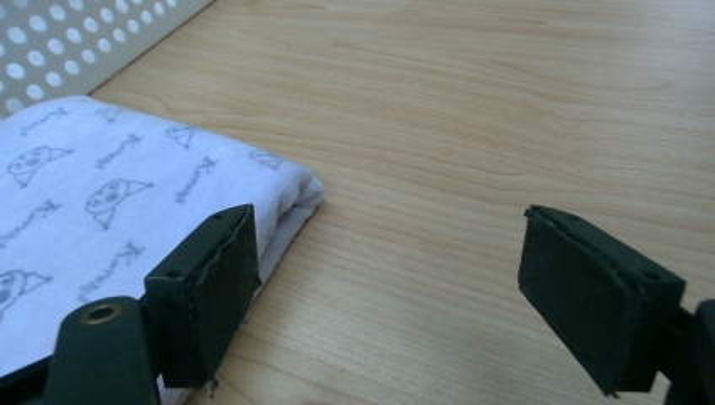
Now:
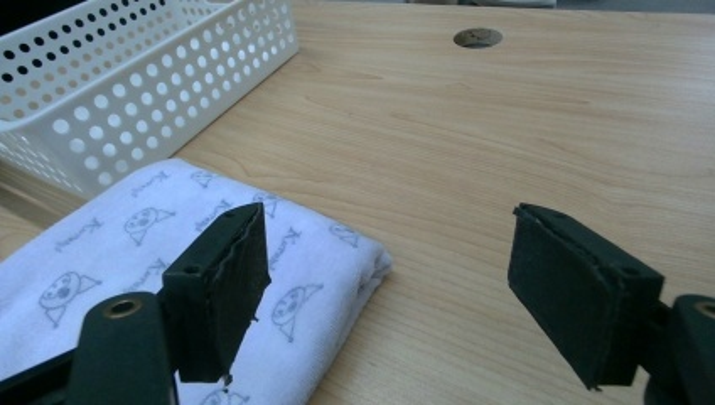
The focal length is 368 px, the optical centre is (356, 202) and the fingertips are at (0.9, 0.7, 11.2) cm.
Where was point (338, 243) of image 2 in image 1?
[256, 167]
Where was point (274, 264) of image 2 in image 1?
[185, 196]
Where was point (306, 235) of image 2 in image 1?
[222, 162]
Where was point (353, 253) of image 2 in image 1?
[271, 175]
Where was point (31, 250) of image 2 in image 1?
out of view
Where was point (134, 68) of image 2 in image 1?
out of view
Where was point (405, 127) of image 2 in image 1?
[348, 55]
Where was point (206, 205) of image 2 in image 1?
[111, 140]
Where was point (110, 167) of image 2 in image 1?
[1, 106]
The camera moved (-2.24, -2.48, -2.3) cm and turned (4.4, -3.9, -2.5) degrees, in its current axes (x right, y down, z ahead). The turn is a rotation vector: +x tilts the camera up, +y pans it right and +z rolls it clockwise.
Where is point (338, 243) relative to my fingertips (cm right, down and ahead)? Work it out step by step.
Same point in image 1: (256, 167)
Lens distortion: small
Corrected for the turn = (256, 167) rotated by (-4.4, 3.9, 2.5) degrees = (284, 192)
Shift in x = 284 - 338 = -54 px
Pixels from centre = 284 - 356 = -72 px
Depth = (focal length * move right - pixels from centre * move ahead) / shift = (368 * (-2.24) - (-72) * (-2.3)) / (-54) = (-824.32 - 165.6) / (-54) = -989.92 / (-54) = 18.3 cm
Right of the camera = (x - centre x) * depth / focal length = (338 - 356) * 18.3 / 368 = -0.9 cm
Down from the camera = (y - centre y) * depth / focal length = (243 - 202) * 18.3 / 368 = 2.0 cm
Offset = (right, down, depth) - fingertips = (-0.9, 2.0, 18.3) - (0.9, 0.7, 11.2) = (-1.8, 1.3, 7.1) cm
Would the fingertips close on that exact spot? no
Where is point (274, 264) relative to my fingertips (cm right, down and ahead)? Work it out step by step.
Same point in image 1: (185, 196)
Lens distortion: small
Corrected for the turn = (185, 196) rotated by (-4.4, 3.9, 2.5) degrees = (214, 217)
Shift in x = 214 - 274 = -60 px
Pixels from centre = 214 - 356 = -142 px
Depth = (focal length * move right - pixels from centre * move ahead) / shift = (368 * (-2.24) - (-142) * (-2.3)) / (-60) = (-824.32 - 326.6) / (-60) = -1150.92 / (-60) = 19.2 cm
Right of the camera = (x - centre x) * depth / focal length = (274 - 356) * 19.2 / 368 = -4.3 cm
Down from the camera = (y - centre y) * depth / focal length = (264 - 202) * 19.2 / 368 = 3.2 cm
Offset = (right, down, depth) - fingertips = (-4.3, 3.2, 19.2) - (0.9, 0.7, 11.2) = (-5.2, 2.5, 8.0) cm
Would the fingertips close on that exact spot? no
